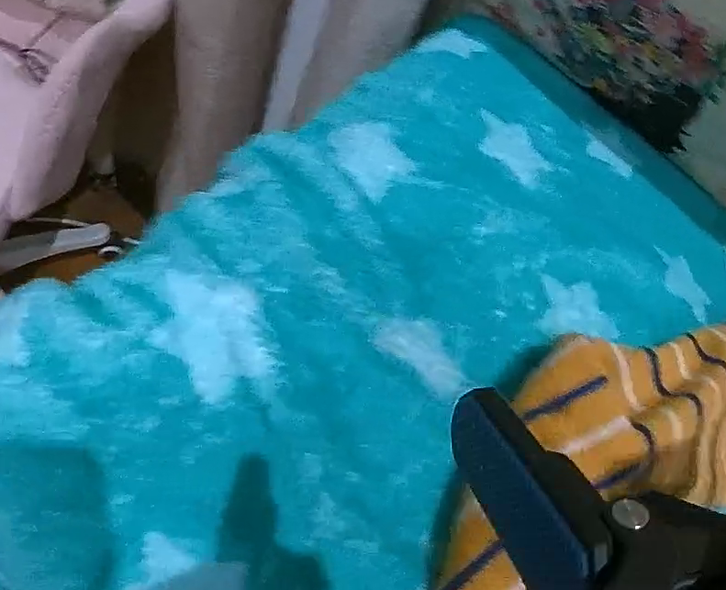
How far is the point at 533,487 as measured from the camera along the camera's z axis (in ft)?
0.294

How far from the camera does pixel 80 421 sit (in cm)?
19.4

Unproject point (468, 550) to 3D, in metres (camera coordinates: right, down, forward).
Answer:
(0.046, 0.099, 0.204)

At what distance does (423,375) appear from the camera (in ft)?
0.835

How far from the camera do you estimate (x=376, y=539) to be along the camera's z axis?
213 millimetres

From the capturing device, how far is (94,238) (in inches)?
38.01

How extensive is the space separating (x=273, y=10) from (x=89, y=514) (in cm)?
61.4

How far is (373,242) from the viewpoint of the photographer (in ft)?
0.899

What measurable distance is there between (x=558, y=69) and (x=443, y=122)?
16.9cm

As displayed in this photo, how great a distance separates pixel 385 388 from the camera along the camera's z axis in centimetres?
24.5

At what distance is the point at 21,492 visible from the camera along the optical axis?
0.175 m

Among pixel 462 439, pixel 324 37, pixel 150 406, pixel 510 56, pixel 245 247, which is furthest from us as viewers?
pixel 324 37

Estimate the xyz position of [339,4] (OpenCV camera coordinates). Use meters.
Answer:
(-0.011, -0.248, 0.442)

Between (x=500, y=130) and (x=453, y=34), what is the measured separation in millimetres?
111

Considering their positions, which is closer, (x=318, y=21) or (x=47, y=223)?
(x=318, y=21)

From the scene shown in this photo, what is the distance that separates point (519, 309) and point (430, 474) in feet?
0.340

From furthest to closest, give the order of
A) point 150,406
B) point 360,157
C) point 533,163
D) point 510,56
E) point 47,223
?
point 47,223
point 510,56
point 533,163
point 360,157
point 150,406

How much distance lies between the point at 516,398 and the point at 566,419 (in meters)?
0.028

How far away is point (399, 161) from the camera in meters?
0.304

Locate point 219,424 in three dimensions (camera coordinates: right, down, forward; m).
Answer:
(-0.054, 0.051, 0.213)

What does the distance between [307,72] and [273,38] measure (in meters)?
0.182

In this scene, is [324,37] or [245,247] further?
[324,37]

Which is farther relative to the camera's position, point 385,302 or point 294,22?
point 294,22
